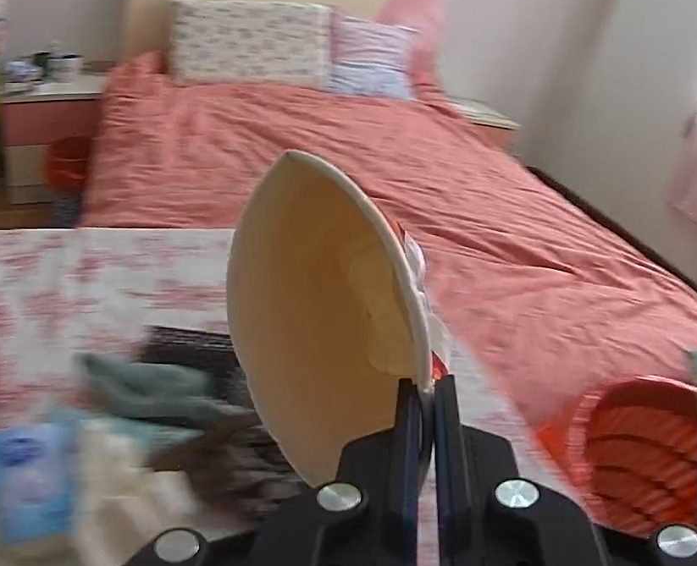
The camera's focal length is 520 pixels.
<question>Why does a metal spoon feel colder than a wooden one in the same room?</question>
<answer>Metal conducts heat away from your hand faster than wood does.</answer>
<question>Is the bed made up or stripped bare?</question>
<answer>Made up</answer>
<question>distance camera the point at (232, 115)</question>
<answer>Approx. 1.651 m.</answer>
<question>From where this photo was taken, how far away is the basket at (642, 446)?</question>
<answer>Approx. 0.480 m.</answer>
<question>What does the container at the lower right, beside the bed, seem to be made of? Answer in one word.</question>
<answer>Plastic</answer>
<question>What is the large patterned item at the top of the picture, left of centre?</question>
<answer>A pillow</answer>
<question>What's the length of the vector from the point at (118, 486) to the basket at (642, 446)?</question>
<answer>Approx. 0.505 m.</answer>
